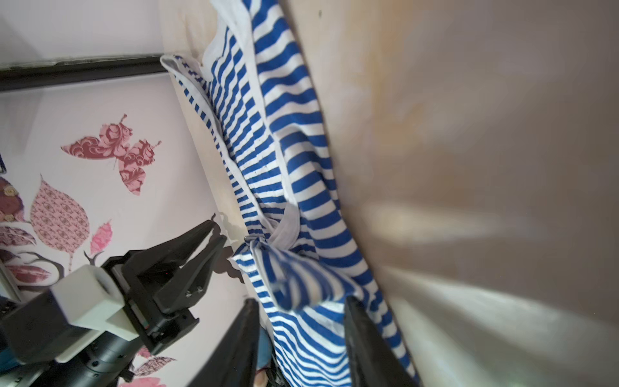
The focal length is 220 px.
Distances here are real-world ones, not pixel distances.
- point [371, 174] / point [149, 339] distance: 0.253 m
- point [223, 330] / point [346, 72] distance: 0.795 m
- point [410, 155] / point [398, 183] distance: 0.011 m
- depth reading for point [371, 174]: 0.082 m
- point [410, 155] distance from viewpoint: 0.066 m
- point [398, 183] distance to camera: 0.073 m
- point [149, 339] camera distance: 0.206 m
